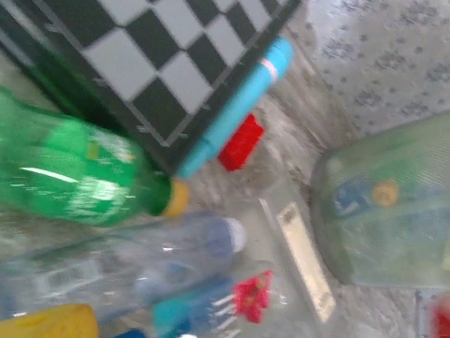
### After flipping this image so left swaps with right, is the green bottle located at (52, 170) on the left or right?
right

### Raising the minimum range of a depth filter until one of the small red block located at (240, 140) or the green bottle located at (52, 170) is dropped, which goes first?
the green bottle

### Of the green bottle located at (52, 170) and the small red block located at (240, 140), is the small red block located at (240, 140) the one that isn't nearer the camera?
yes

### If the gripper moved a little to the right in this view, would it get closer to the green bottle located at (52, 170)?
no

